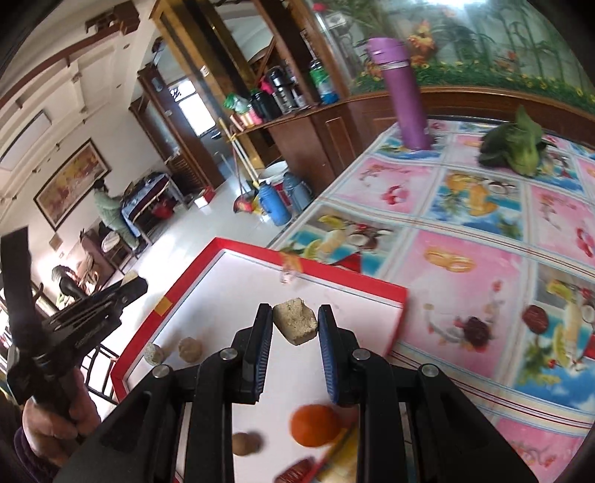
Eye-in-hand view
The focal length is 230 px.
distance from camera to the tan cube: 11.7 centimeters
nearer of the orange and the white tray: The orange
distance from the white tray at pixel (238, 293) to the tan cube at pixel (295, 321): 15.8 centimeters
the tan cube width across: 2.1 centimeters
